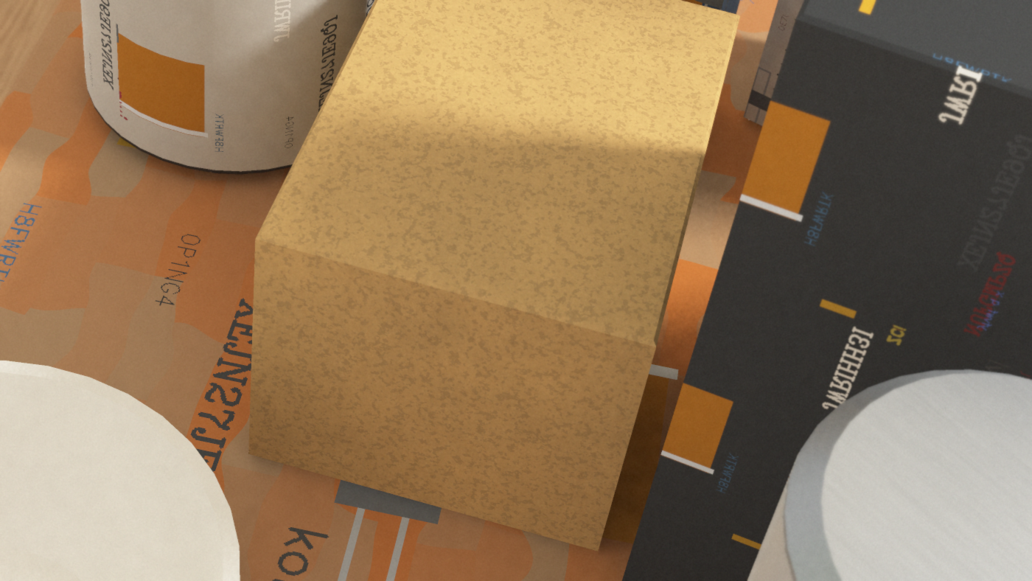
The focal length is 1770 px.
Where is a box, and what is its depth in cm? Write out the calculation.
Pixel: (485, 252)
Edge pixels: (286, 177), (672, 284)
Span in the image = √((672 - 286)² + (284 - 177)²) = 401 px
Actual span ≈ 7.7 cm
Distance = focal length × actual span / span in the image = 1770 × 7.7 / 401 = 34.0 cm
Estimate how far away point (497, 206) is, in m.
0.344
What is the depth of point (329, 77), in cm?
42.2
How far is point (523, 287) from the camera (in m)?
0.331
